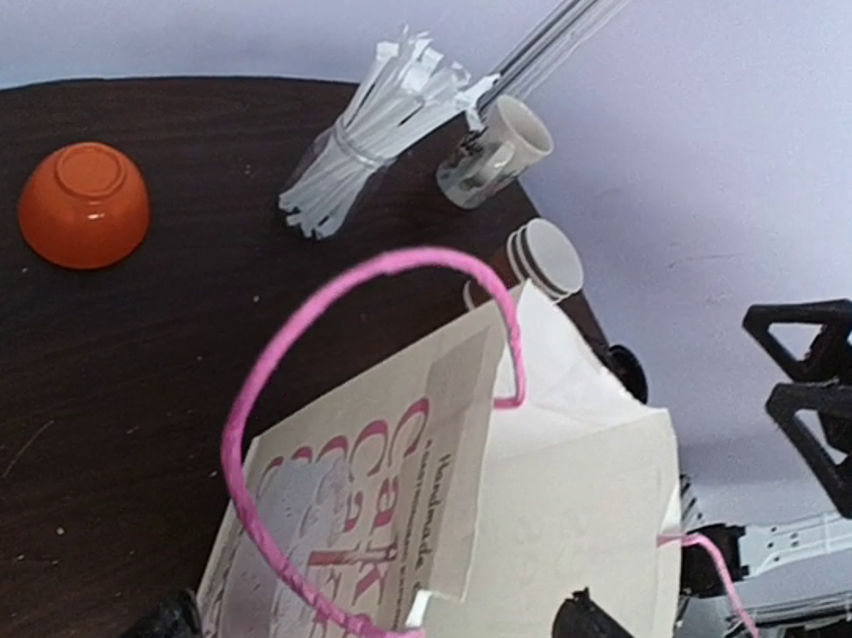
The small orange bowl at (83, 201) stays put while the paper bag at (436, 467) is moved to it. Is that move closer to the camera or farther from the camera? farther
Without touching the camera, which way should the small orange bowl at (83, 201) be moved sideways so that it's centred horizontally in the frame? right
What horizontal direction, left or right, takes the paper bag at (436, 467) to the small orange bowl at (83, 201) in this picture? left
Toward the paper bag at (436, 467) in the image: is the small orange bowl at (83, 201) moved up or down? down
